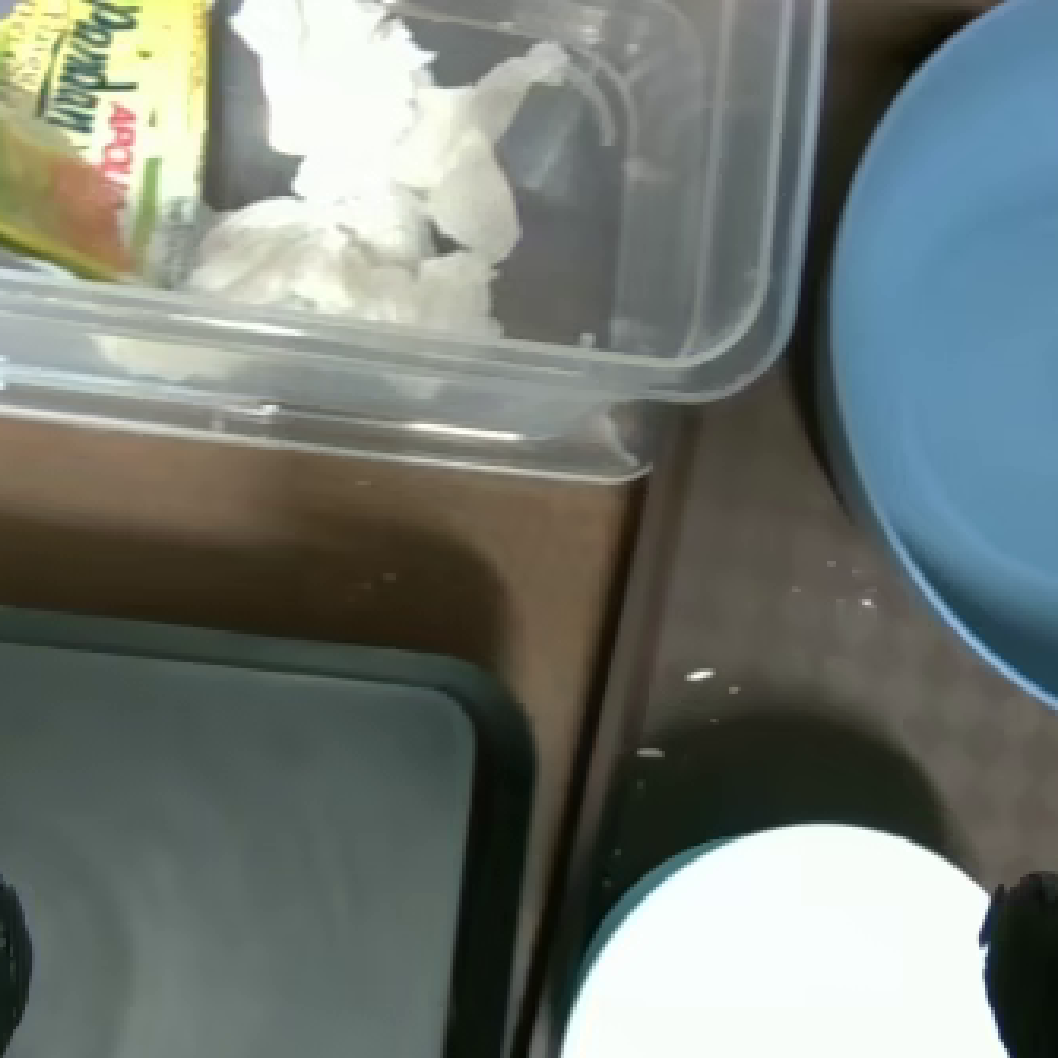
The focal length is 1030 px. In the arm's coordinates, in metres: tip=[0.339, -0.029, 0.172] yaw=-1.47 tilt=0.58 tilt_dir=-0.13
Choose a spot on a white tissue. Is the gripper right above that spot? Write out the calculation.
White tissue: pixel (388, 134)
Spot straight below the gripper: (399, 763)
Error right in the picture ≈ -0.008 m
Error up in the picture ≈ 0.156 m
Picture right, in the arm's axes = (cos(yaw), sin(yaw)) = (cos(-1.47), sin(-1.47)) = (0.101, -0.995)
Picture up, in the arm's axes = (-sin(yaw), cos(yaw)) = (0.995, 0.101)
Move = error right × picture right + error up × picture up = -0.008 × (0.101, -0.995) + 0.156 × (0.995, 0.101) = (0.154, 0.024) m
Target = tip + move = (0.339, -0.029) + (0.154, 0.024) = (0.493, -0.005) m
Length of the move = √(0.154² + 0.024²) = 0.156 m
Lined up (within 0.02 m)? 0.156 ≥ 0.02, so no
